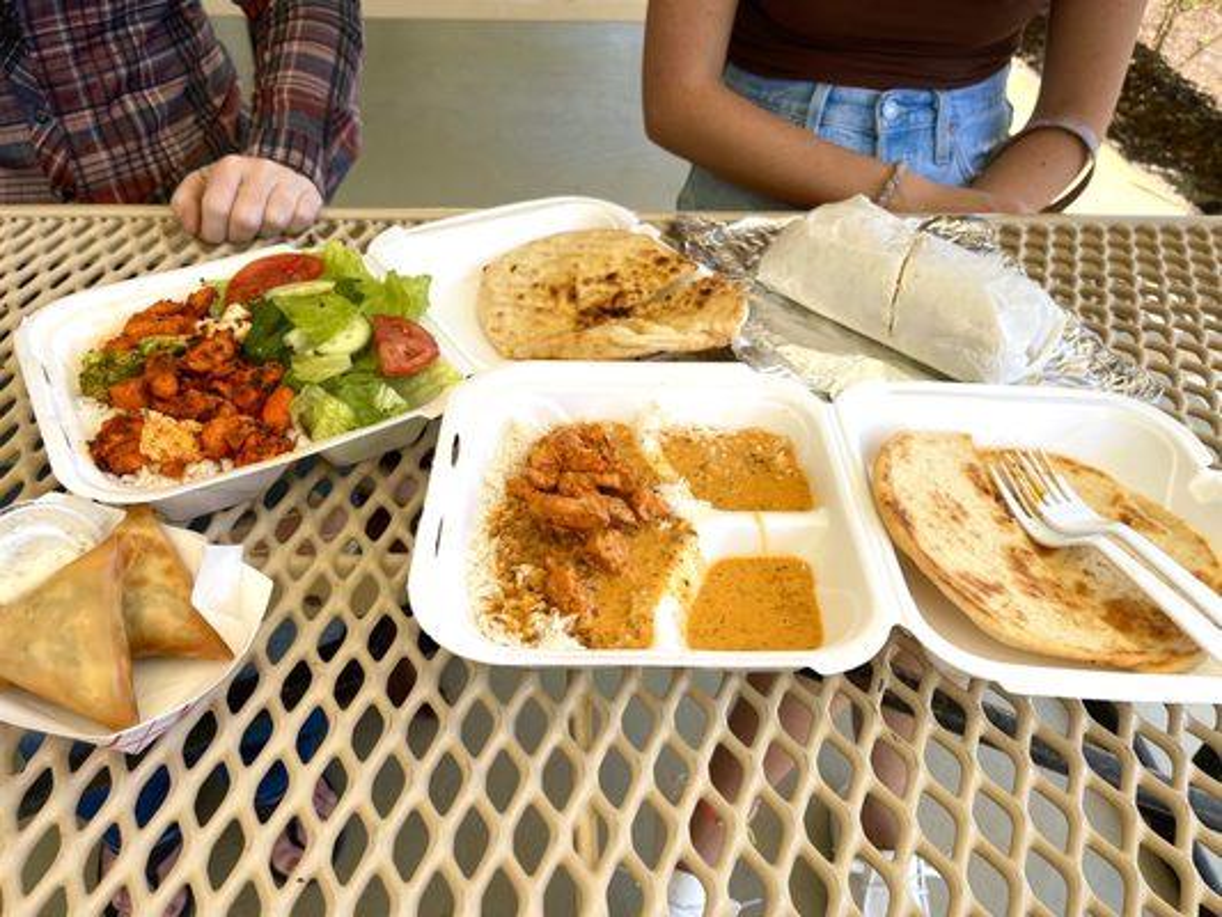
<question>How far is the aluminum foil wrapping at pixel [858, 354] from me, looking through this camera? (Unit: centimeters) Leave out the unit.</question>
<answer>66</answer>
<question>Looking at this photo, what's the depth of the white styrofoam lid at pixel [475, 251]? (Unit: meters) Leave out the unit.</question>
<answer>0.72</answer>
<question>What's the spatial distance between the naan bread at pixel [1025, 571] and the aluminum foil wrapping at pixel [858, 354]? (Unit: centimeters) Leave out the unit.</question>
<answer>19</answer>
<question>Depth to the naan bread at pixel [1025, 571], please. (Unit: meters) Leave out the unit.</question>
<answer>0.51</answer>
